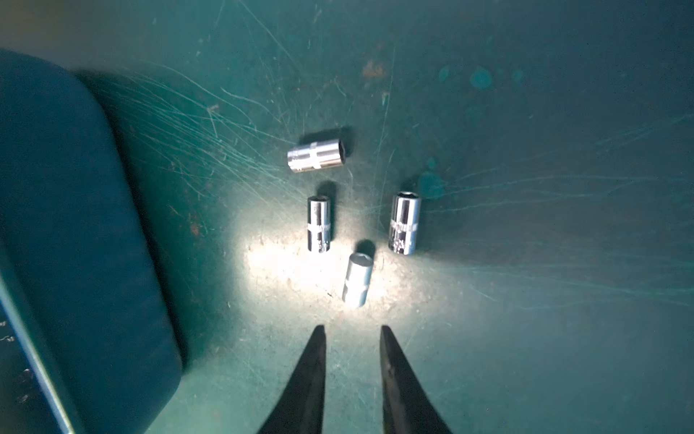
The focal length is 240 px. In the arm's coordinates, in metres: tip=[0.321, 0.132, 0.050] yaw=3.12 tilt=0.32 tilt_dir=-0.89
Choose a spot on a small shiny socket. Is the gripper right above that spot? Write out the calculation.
Small shiny socket: pixel (360, 267)
Spot straight below the gripper: (359, 302)
Error right in the picture: about 0.000 m
Error up in the picture: about 0.018 m
Picture right, in the arm's axes = (cos(yaw), sin(yaw)) = (cos(3.12), sin(3.12)) = (-1.000, 0.022)
Picture up, in the arm's axes = (-sin(yaw), cos(yaw)) = (-0.022, -1.000)
Move = error right * picture right + error up * picture up = 0.000 * (-1.000, 0.022) + 0.018 * (-0.022, -1.000) = (0.000, -0.018) m
Goal = tip + move = (0.321, 0.132) + (0.000, -0.018) = (0.321, 0.114) m
Length of the move = sqrt(0.000^2 + (-0.018)^2) = 0.018 m
Lined up (within 0.02 m)? 0.018 < 0.02, so yes
